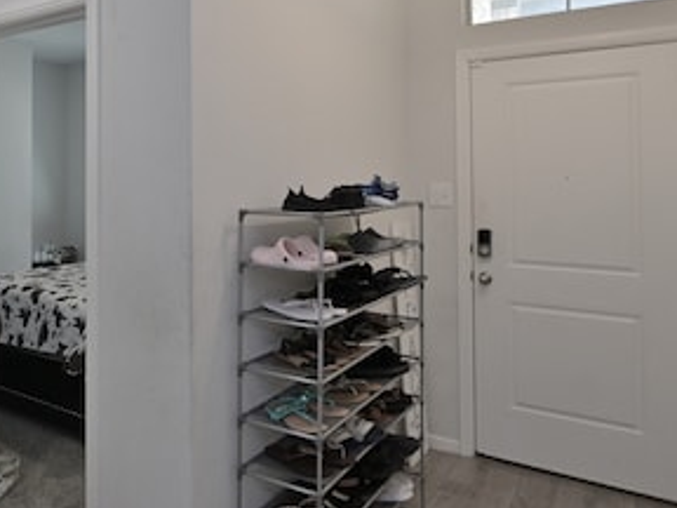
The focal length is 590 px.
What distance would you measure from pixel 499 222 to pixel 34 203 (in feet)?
14.3

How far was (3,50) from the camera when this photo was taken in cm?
399

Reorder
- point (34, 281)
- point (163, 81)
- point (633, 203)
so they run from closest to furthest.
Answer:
point (163, 81) < point (633, 203) < point (34, 281)

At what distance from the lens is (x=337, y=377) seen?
80.8 inches

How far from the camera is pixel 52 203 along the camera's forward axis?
17.9 feet

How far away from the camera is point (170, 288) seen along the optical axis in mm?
1724

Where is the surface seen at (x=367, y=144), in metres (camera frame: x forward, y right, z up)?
(2.69, 0.12, 0.52)

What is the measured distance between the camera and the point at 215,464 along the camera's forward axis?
1.85 m

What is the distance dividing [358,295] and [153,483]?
864 mm

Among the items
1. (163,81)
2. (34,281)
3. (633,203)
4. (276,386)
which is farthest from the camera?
(34,281)

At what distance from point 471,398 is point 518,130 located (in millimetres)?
1345

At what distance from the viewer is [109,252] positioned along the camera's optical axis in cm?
182

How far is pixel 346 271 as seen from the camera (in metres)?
2.21

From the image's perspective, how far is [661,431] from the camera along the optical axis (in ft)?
9.29

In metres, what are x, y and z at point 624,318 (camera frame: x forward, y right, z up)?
(2.83, 1.22, -0.25)

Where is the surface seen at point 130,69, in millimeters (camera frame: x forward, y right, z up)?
(1703, -656, 578)

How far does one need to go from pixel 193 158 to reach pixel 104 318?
2.06 feet

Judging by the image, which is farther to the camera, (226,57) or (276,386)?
(276,386)

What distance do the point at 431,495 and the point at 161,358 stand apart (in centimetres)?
158

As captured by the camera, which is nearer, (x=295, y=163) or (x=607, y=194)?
(x=295, y=163)

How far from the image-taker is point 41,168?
5.37m

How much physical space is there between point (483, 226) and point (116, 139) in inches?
74.6

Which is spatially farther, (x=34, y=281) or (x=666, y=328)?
(x=34, y=281)
